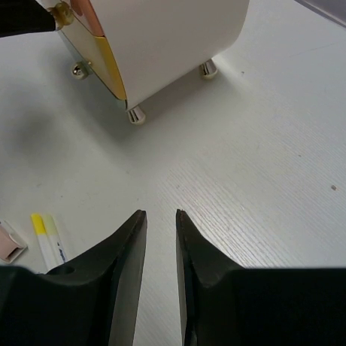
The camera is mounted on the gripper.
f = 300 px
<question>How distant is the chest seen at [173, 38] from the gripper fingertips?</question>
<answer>roughly 21.0 cm</answer>
